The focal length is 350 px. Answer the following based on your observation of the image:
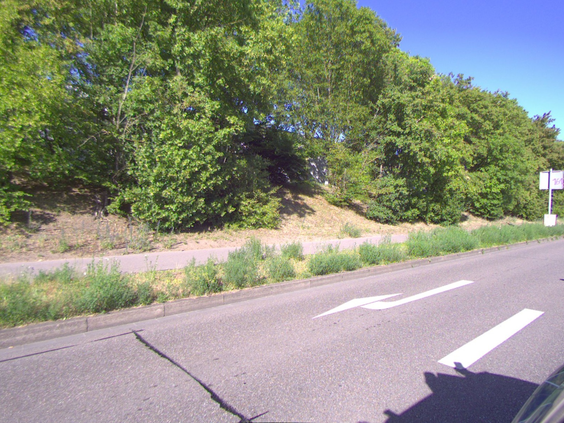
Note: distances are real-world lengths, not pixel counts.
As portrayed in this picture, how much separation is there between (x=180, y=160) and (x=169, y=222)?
71.0 inches

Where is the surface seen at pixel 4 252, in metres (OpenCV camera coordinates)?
(-5.90, 0.85, 7.31)

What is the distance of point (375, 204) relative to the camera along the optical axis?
18299 millimetres

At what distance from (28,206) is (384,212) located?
49.6 feet

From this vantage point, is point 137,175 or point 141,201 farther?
point 141,201

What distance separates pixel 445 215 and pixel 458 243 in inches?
426

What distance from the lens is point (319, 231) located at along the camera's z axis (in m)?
14.2

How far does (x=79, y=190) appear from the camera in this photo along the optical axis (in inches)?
437

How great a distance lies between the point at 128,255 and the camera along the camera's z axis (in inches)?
326

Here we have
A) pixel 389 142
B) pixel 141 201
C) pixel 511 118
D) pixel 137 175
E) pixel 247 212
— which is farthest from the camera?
pixel 511 118

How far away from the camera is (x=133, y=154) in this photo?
33.1 feet

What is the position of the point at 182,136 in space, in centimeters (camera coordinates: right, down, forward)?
(-284, -206, 991)

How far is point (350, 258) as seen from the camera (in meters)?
8.11

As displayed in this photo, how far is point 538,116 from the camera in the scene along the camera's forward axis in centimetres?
3924

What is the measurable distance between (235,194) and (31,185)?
6.27 m

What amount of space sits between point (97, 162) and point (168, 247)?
3.33 metres

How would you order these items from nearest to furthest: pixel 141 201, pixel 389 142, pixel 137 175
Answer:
pixel 137 175 < pixel 141 201 < pixel 389 142

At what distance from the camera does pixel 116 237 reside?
869 cm

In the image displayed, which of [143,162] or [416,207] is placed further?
[416,207]

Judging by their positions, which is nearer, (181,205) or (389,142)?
(181,205)

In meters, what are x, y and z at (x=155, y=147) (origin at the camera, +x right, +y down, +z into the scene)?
(-3.36, -1.64, 9.23)

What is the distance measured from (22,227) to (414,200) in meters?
17.1

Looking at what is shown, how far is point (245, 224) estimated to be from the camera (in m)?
12.5
